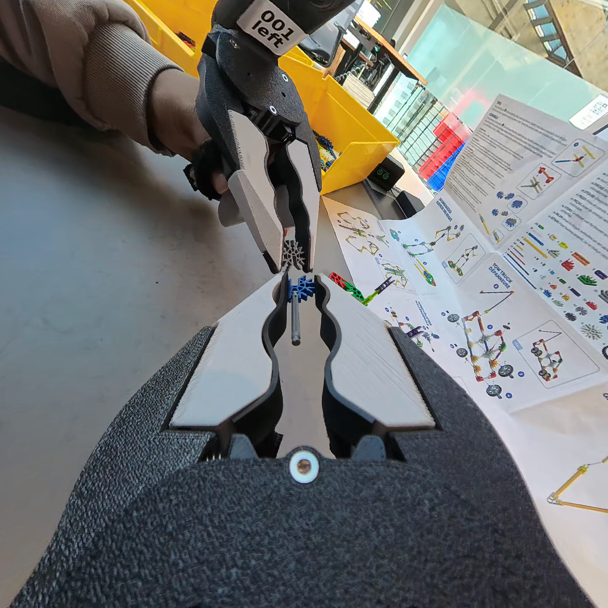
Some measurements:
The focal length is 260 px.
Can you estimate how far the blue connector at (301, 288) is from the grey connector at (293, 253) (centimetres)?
4.9 cm
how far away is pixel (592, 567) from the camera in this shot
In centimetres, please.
23.6 cm
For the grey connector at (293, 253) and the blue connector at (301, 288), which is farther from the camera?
The grey connector
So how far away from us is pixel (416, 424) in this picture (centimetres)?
6.4 cm
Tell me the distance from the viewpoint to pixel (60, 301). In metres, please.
0.159 m
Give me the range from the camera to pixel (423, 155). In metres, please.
4.617 m
